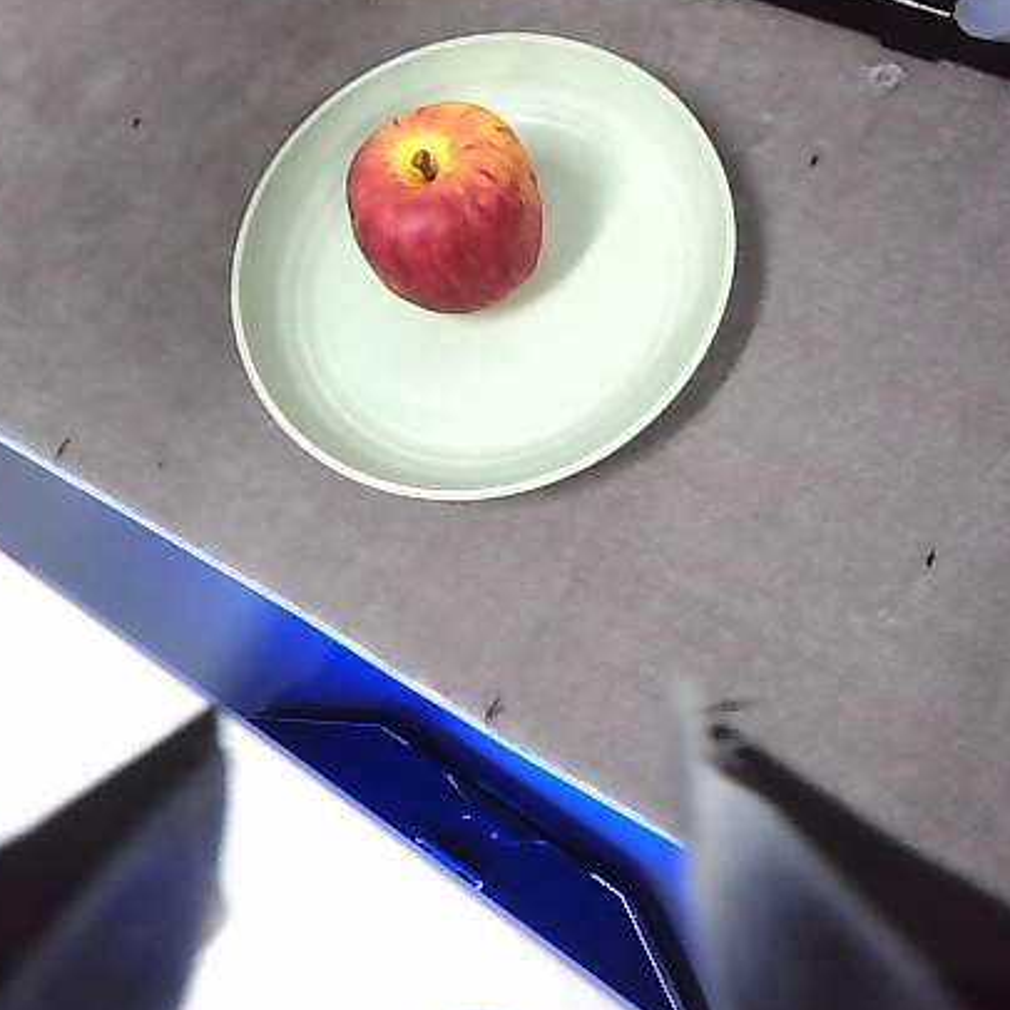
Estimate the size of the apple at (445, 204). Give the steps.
True size ≈ 7.5 cm
Opposite edges: (400, 114), (494, 301)
Apparent size = √((494 - 400)² + (301 - 114)²) = 209 px
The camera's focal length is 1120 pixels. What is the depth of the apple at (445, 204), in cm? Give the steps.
Distance from the camera = focal length × true size / apparent size = 1120 × 7.5 / 209 = 40.2 cm
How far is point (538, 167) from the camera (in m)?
0.46
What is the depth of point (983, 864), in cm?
36.3
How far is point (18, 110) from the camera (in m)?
0.54
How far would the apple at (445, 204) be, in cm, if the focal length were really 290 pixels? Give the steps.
Distance from the camera = focal length × true size / apparent size = 290 × 7.5 / 209 = 10.4 cm
